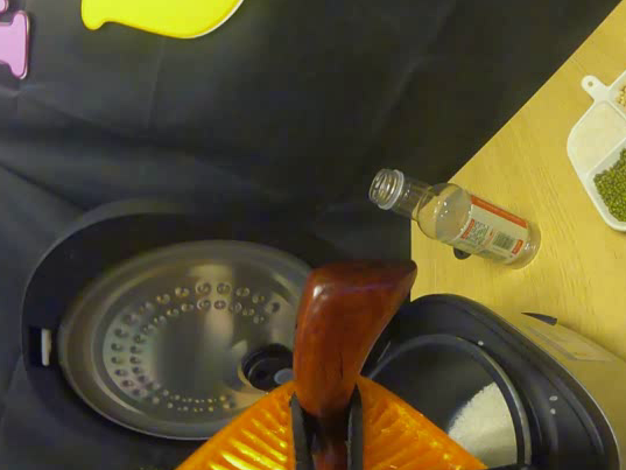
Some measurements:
How far off is the spot at x=493, y=61 from whoever took this picture?
=> 43.5 centimetres
How far off is the spot at x=104, y=308 from whoever took this picture?
=> 20.9 centimetres
How far off is the spot at x=290, y=117 from whoever took this picture?
=> 58.3 centimetres
How far off is the spot at x=577, y=86 from whoever took this picture?
=> 34.5 centimetres
